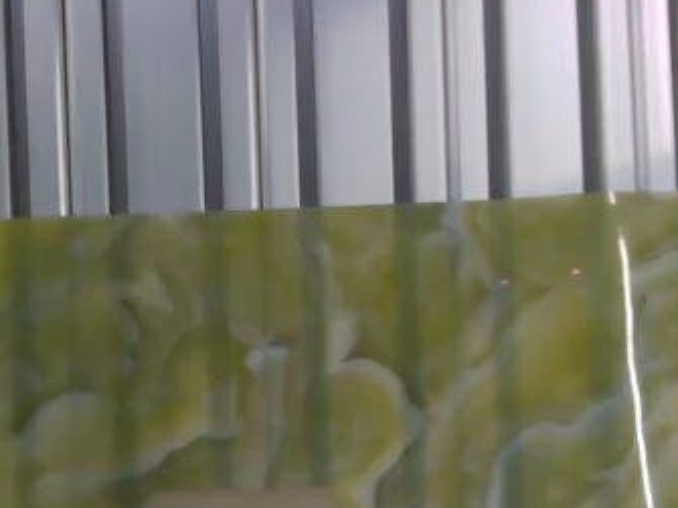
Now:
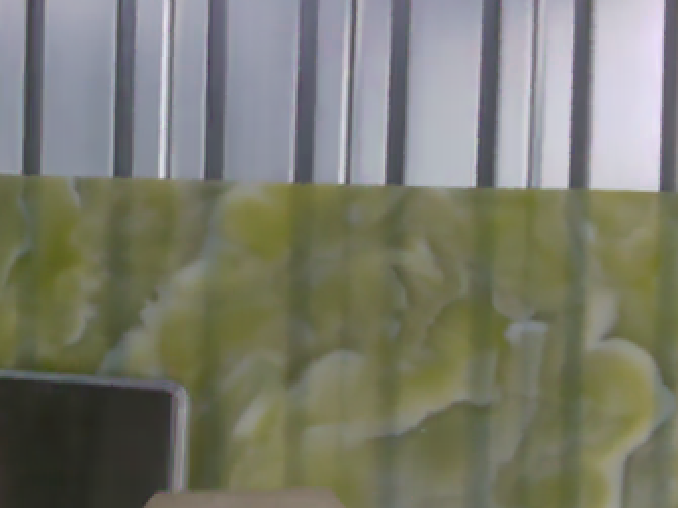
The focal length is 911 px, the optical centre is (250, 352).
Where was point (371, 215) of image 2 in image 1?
[96, 247]
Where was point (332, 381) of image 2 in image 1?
[64, 426]
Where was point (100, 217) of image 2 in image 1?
out of view
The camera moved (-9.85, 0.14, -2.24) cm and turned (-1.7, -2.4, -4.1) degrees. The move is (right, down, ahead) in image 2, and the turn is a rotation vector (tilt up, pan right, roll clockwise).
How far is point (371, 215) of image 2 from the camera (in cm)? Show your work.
Match in image 1: (96, 247)
Lens distortion: small
Corrected for the turn = (96, 247) rotated by (1.7, 2.4, 4.1) degrees = (143, 211)
Disparity in x = 143 − 371 = -228 px
Pixels from centre = 143 − 250 = -107 px
Depth = (focal length × move right − pixels from centre × move ahead) / disparity = (911 × (-9.85) − (-107) × (-2.24)) / (-228) = (-8973.35 − 239.68) / (-228) = -9213.03 / (-228) = 40.4 cm
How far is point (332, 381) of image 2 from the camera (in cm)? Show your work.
Match in image 1: (64, 426)
Lens distortion: small
Corrected for the turn = (64, 426) rotated by (1.7, 2.4, 4.1) degrees = (100, 386)
Disparity in x = 100 − 332 = -232 px
Pixels from centre = 100 − 250 = -150 px
Depth = (focal length × move right − pixels from centre × move ahead) / disparity = (911 × (-9.85) − (-150) × (-2.24)) / (-232) = (-8973.35 − 336) / (-232) = -9309.35 / (-232) = 40.1 cm
